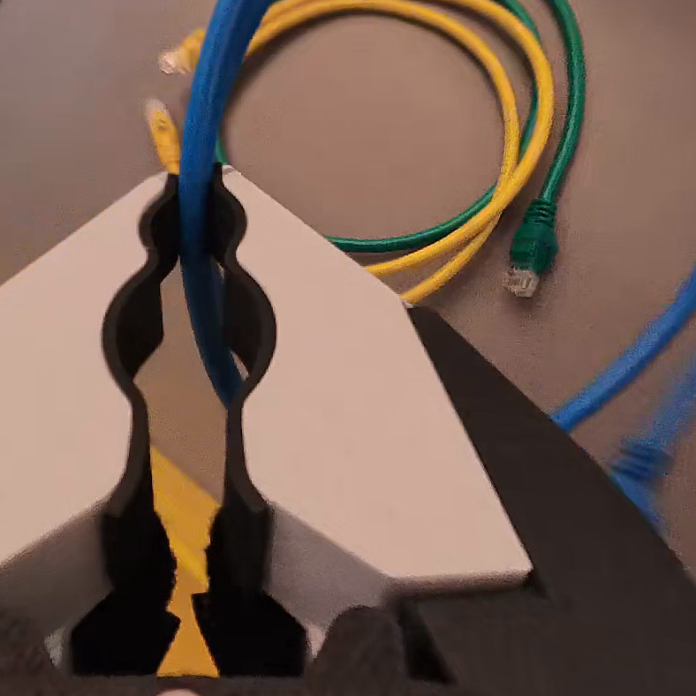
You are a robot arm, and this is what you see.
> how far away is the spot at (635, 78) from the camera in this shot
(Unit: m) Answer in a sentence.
In this image, the depth of the spot at (635, 78) is roughly 0.317 meters.
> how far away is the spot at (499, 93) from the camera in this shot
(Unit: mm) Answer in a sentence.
The spot at (499, 93) appears at a camera distance of 315 millimeters.
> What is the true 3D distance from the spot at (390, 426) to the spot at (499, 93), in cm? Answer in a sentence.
The distance of the spot at (390, 426) from the spot at (499, 93) is about 26.7 centimeters.
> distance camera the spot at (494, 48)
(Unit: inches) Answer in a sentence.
The spot at (494, 48) has a depth from the camera of 12.7 inches.
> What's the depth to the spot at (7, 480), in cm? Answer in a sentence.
The spot at (7, 480) appears at a camera distance of 7.0 centimeters.
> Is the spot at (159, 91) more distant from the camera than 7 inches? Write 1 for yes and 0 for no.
1
